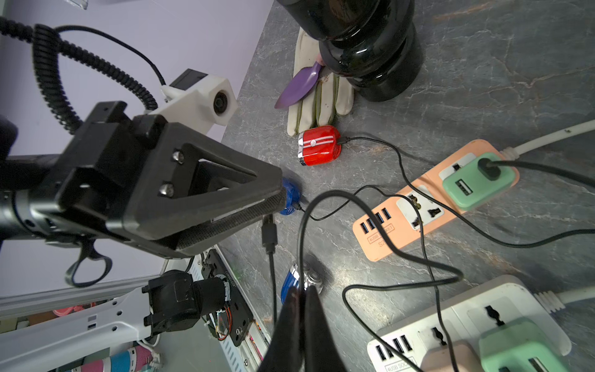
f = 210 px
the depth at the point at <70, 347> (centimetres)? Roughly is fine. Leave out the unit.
27

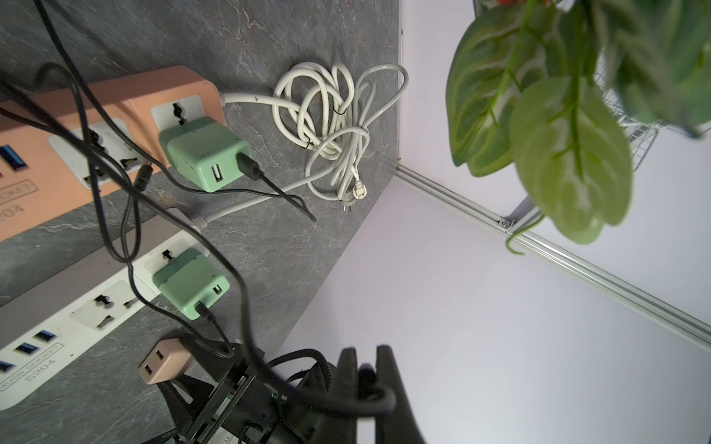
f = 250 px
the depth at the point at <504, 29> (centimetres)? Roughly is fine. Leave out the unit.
9

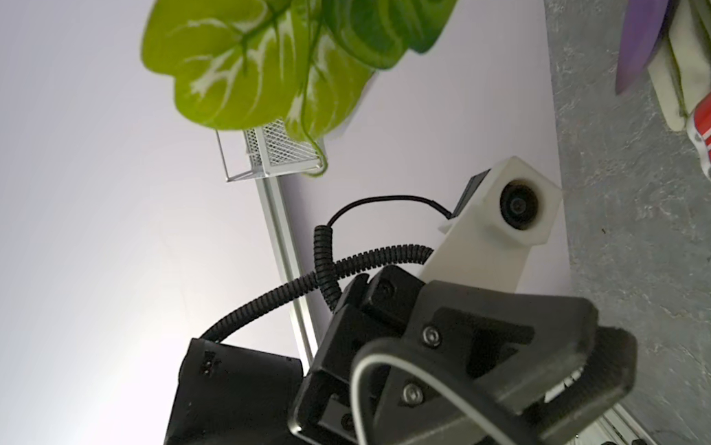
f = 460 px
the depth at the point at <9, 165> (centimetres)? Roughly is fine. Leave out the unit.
67

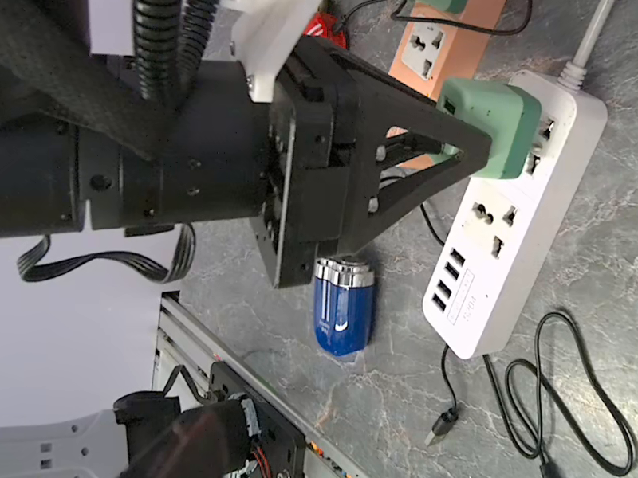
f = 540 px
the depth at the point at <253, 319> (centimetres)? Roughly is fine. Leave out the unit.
62

